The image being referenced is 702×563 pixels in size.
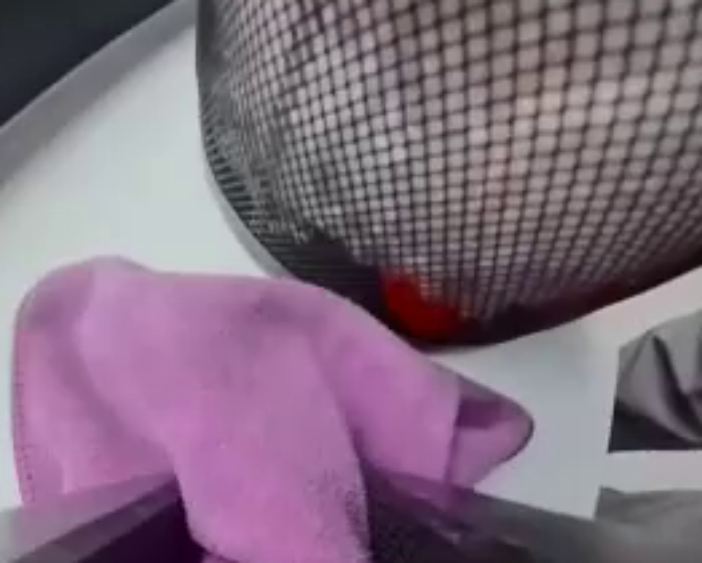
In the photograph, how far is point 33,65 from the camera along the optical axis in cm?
10.1

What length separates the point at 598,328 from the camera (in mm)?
197

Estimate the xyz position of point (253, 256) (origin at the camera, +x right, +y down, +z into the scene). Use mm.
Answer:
(-32, -9, 132)

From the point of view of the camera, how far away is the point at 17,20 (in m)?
0.086

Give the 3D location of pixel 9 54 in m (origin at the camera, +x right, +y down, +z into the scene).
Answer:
(-0.105, -0.075, 0.090)

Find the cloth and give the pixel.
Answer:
(234, 462)

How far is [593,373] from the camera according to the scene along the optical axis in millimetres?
184

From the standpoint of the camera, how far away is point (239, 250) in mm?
131

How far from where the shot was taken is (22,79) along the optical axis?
0.328ft

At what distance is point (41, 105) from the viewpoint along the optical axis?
4.63 inches

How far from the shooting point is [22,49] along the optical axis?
0.308 feet
